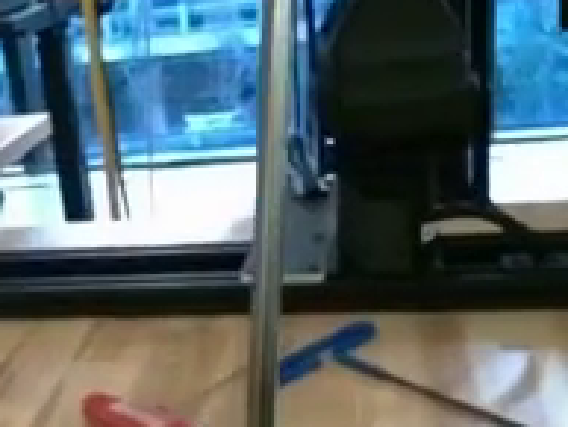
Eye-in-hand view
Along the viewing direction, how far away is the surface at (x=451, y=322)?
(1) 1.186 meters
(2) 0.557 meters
(2)
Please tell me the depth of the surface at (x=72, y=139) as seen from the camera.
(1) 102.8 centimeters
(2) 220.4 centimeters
(2)
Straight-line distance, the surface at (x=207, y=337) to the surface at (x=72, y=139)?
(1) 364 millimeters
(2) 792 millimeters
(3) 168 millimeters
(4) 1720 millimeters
(4)
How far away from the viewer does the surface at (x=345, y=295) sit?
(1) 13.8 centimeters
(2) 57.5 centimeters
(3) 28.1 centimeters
(2)
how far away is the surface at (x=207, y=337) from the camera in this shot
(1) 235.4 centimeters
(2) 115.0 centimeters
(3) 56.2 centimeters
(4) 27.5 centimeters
(3)
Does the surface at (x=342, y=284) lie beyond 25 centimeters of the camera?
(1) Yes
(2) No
(1)
